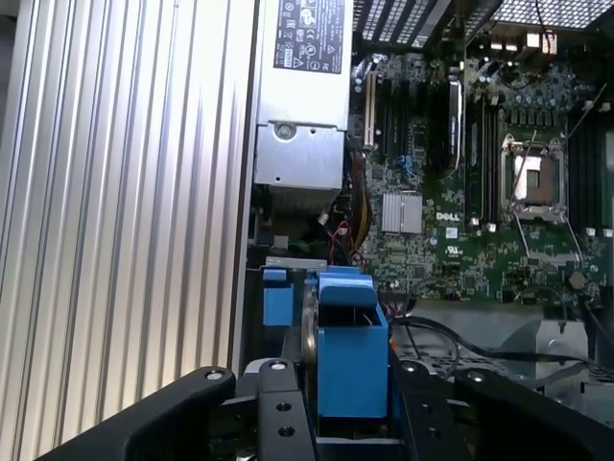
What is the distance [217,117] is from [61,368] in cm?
32.5

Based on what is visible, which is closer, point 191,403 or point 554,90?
point 191,403

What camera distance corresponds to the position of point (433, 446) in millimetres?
77

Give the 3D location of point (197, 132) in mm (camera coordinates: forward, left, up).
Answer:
(437, 128, 119)

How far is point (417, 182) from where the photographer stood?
0.427 metres

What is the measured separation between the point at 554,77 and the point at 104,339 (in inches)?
23.64

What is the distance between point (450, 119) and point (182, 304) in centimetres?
33.9

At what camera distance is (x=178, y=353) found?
16.34 inches

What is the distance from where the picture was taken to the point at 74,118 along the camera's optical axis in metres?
0.426

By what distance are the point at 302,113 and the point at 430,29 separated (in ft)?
0.753

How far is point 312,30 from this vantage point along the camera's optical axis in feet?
0.917

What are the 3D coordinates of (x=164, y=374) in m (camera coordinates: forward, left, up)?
(0.412, 0.157, -0.152)

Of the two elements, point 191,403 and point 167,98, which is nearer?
point 191,403

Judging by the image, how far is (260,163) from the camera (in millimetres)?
269

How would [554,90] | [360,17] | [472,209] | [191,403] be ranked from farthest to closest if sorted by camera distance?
1. [554,90]
2. [472,209]
3. [360,17]
4. [191,403]

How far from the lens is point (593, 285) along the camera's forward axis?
1.413 feet

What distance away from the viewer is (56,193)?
419 mm

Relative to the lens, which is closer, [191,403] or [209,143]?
[191,403]

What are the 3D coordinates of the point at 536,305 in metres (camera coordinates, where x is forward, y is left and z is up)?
(0.434, -0.265, -0.082)

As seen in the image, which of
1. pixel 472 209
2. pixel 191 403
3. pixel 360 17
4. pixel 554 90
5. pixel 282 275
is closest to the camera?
pixel 191 403

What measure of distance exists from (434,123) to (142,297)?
37.4 cm

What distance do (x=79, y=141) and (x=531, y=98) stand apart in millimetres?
521

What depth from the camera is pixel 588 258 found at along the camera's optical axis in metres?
0.434
